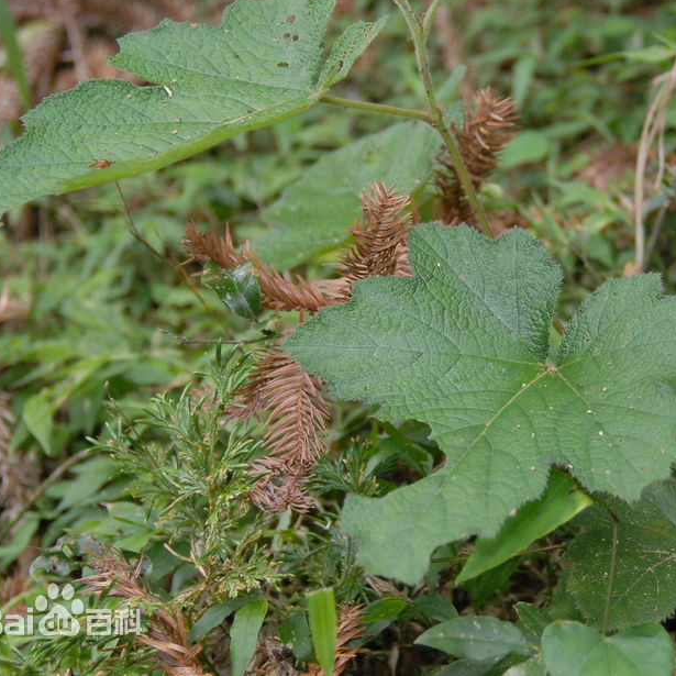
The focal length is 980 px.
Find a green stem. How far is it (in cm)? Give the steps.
Position in the image: (434, 106)
Opposite edges: (396, 2), (486, 236)
Apparent span = sqrt((486 - 396)^2 + (236 - 2)^2) = 251 px
True span ≈ 7.5 cm
Depth = focal length * true span / apparent span = 980 * 7.5 / 251 = 29.3 cm
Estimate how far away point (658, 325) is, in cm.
27.6
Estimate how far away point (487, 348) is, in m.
0.281
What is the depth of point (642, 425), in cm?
25.5
